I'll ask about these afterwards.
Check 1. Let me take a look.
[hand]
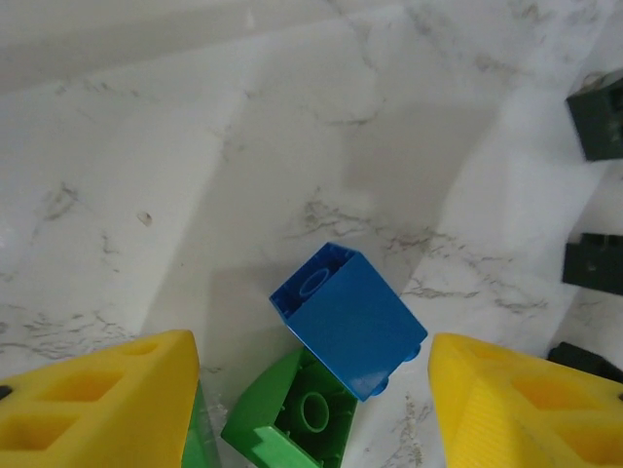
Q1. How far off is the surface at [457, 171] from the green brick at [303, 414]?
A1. About 11.2 centimeters

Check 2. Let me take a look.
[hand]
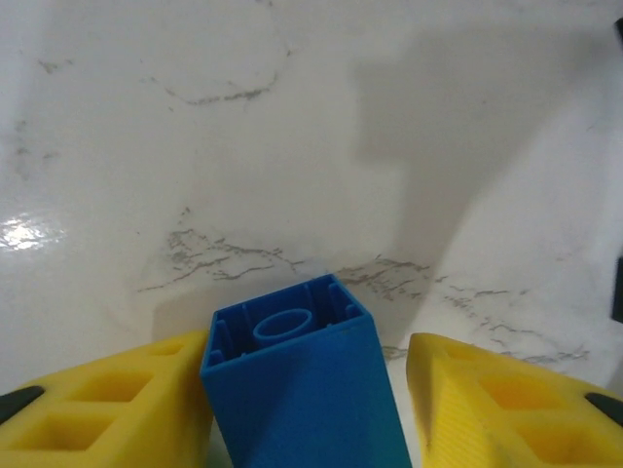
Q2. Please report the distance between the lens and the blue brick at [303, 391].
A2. About 7.2 centimeters

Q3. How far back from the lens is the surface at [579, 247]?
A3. About 10.9 centimeters

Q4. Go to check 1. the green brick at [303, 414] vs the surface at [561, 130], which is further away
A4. The surface at [561, 130]

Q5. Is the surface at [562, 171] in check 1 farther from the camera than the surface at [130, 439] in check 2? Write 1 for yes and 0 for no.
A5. 1

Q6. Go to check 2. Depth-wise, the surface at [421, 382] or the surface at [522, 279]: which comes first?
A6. The surface at [421, 382]

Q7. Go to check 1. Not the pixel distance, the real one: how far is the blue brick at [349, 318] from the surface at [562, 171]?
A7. About 13.0 centimeters

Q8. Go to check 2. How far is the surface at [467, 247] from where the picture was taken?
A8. About 10.3 centimeters

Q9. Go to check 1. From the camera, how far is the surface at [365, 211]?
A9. About 15.0 centimeters

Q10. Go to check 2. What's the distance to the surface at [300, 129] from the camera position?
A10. About 9.2 centimeters

